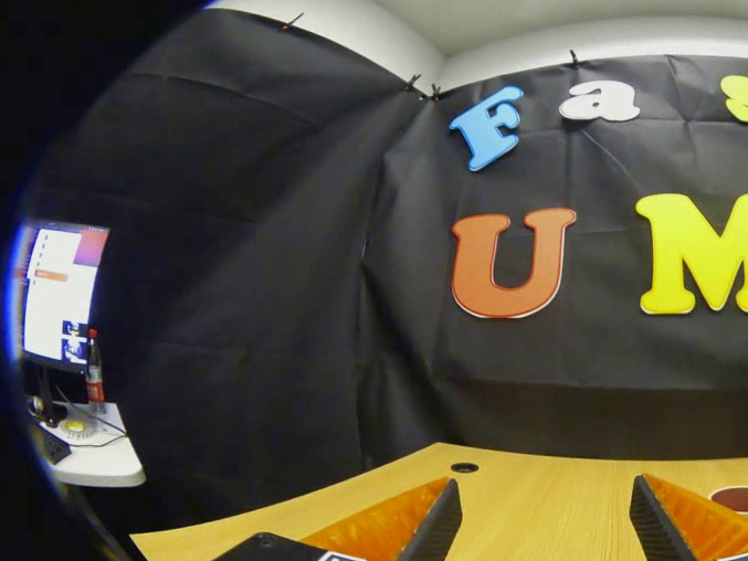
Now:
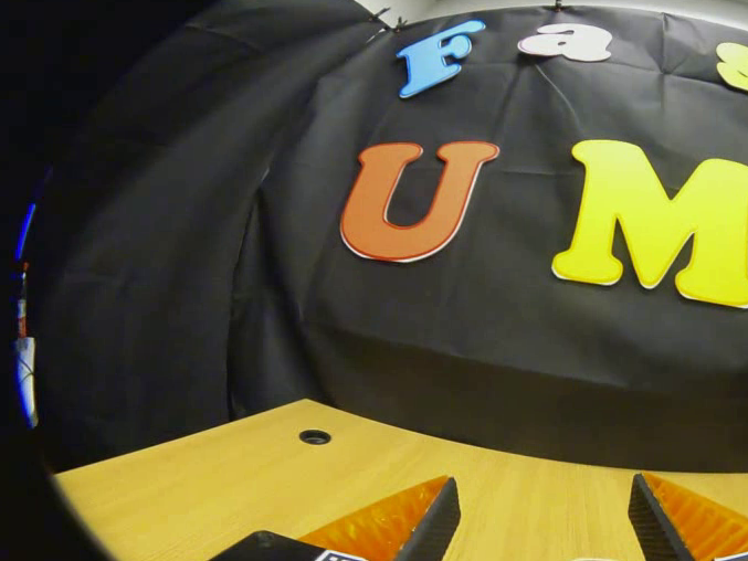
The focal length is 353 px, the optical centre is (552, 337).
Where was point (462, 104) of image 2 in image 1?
[529, 173]
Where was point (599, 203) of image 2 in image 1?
[667, 249]
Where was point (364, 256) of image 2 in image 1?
[481, 316]
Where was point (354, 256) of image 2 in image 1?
[472, 317]
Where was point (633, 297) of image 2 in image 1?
[707, 318]
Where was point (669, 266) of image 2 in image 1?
[729, 290]
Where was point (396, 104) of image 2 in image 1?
[468, 177]
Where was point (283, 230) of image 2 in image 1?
[396, 298]
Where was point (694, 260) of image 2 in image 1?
[747, 281]
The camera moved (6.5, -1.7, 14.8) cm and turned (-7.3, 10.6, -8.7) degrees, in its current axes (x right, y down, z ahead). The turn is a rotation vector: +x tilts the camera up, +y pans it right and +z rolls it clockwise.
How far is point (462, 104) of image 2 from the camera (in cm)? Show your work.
In image 1: (529, 173)
Lens distortion: too large to triangulate
Depth by eye ≈ 55.4 cm
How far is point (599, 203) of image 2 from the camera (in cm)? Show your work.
In image 1: (667, 249)
Lens distortion: too large to triangulate
Depth by eye ≈ 53.4 cm
